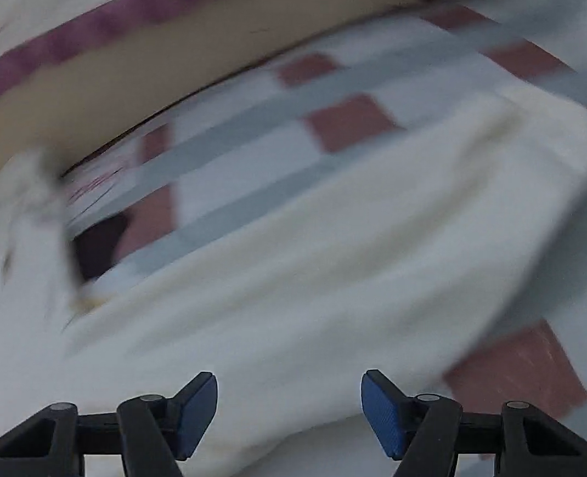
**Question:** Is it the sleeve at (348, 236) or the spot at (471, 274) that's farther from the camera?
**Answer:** the sleeve at (348, 236)

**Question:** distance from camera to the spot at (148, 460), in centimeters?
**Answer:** 6.2 centimeters

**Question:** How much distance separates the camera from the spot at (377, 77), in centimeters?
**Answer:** 38.1 centimeters

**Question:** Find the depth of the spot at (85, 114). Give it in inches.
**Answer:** 17.9 inches

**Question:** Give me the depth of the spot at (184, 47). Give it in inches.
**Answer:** 17.4 inches

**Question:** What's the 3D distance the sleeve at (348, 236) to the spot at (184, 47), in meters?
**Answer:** 0.336 meters

